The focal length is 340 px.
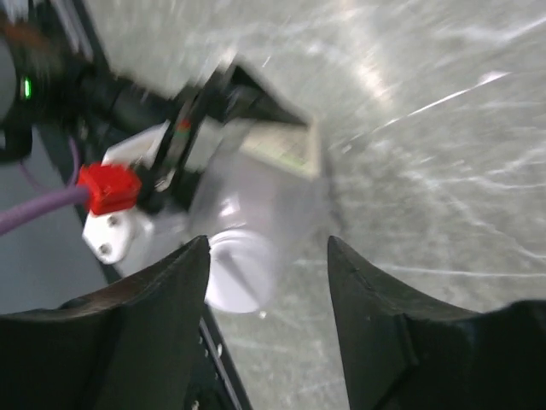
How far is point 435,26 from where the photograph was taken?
35.1 centimetres

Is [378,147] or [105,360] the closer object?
[105,360]

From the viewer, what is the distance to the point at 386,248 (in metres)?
0.40

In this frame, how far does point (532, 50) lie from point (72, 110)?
412 mm

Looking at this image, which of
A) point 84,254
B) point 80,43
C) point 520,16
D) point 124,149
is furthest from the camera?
point 84,254

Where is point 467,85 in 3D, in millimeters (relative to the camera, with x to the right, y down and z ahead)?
(198, -124, 351)

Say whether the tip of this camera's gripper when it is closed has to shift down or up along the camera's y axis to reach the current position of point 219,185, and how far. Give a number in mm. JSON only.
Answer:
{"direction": "up", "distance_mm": 28}

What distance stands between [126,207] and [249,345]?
1.222 ft

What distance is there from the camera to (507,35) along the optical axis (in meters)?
0.34

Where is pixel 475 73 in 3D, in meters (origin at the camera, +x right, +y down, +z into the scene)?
(0.205, -0.136, 0.347)

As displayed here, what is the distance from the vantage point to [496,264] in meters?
0.37

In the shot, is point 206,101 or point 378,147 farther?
point 378,147

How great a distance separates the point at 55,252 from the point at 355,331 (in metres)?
0.58

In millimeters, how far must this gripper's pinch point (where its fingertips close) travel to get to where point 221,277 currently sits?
32

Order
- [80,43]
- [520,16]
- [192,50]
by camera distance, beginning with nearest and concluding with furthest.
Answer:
[520,16] < [192,50] < [80,43]

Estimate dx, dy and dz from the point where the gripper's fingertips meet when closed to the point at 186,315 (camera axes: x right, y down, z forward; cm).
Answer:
(-2.6, 1.9, -3.7)

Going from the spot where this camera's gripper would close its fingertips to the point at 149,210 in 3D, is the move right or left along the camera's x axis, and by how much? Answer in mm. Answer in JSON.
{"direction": "left", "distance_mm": 56}

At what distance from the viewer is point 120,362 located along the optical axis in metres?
0.07

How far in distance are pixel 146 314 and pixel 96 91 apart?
0.567ft

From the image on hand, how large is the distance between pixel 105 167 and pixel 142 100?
9.0 centimetres

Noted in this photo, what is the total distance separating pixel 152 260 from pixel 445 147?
0.33 meters

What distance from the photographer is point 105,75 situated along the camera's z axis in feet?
0.68

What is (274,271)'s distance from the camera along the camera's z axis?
0.17m

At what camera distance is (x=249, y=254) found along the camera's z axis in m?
0.16

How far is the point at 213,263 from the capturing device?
0.16 metres

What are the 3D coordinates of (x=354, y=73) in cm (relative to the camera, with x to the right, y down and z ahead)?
(8.5, -14.6, 37.9)

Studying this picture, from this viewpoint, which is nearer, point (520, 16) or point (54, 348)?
point (54, 348)
